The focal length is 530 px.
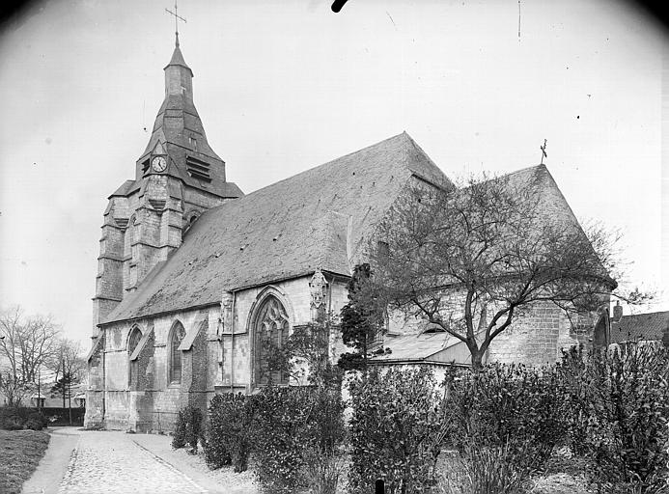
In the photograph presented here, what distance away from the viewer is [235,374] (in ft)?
70.1

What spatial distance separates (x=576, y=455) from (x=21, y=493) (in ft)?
33.1

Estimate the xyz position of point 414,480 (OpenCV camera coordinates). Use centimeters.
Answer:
(101, 296, 674)

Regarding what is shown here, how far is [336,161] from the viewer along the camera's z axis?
1053 inches

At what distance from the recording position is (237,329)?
2150 cm

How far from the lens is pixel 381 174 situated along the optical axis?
23.0 metres

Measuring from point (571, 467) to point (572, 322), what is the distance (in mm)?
7132

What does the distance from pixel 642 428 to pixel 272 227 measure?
19.7 m

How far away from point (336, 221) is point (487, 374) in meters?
13.7

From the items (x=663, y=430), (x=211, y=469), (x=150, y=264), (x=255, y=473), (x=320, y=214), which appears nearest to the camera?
(x=663, y=430)

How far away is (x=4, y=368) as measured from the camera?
50344 millimetres

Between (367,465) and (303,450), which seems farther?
(303,450)

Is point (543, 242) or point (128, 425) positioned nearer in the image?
point (543, 242)

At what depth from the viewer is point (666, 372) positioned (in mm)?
6820

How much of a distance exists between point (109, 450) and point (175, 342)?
330 inches

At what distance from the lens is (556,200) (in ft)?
59.0

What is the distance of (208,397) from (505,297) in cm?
1473

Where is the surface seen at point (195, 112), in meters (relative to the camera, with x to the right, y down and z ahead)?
(-9.77, -9.46, 37.41)

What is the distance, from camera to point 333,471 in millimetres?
8391

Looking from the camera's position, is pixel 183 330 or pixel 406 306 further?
pixel 183 330

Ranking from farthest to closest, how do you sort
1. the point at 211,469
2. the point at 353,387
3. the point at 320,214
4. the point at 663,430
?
the point at 320,214
the point at 211,469
the point at 353,387
the point at 663,430

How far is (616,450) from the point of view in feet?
22.0

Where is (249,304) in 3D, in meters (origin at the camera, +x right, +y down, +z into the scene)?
(-3.36, 2.27, 21.06)
